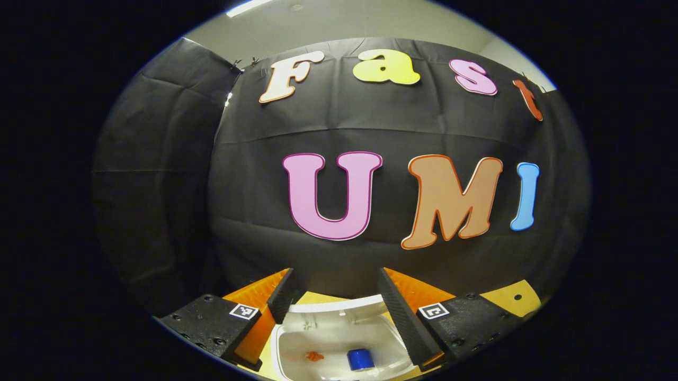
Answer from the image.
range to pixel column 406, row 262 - 44.1 centimetres
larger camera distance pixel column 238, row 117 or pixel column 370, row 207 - Pixel column 238, row 117
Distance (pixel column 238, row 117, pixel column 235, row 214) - 46.9 centimetres
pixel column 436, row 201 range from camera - 37.9 centimetres
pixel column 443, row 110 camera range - 36.1 centimetres
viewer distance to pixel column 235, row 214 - 57.5 centimetres
